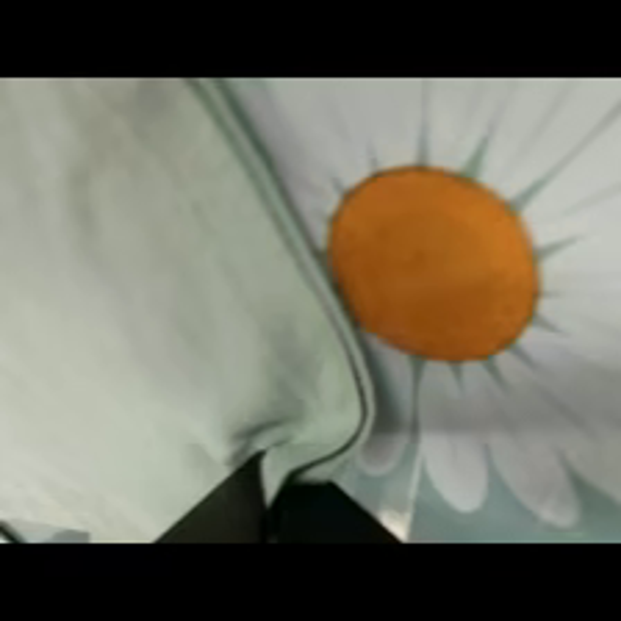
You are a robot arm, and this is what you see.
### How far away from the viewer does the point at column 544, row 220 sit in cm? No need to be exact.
11

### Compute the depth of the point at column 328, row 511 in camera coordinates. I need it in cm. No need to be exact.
15

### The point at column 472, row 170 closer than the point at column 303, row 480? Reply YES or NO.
YES

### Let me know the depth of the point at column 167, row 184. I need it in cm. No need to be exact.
15

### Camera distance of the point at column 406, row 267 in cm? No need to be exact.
13

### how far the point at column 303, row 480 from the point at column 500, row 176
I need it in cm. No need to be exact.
9

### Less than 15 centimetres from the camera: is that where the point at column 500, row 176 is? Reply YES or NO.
YES

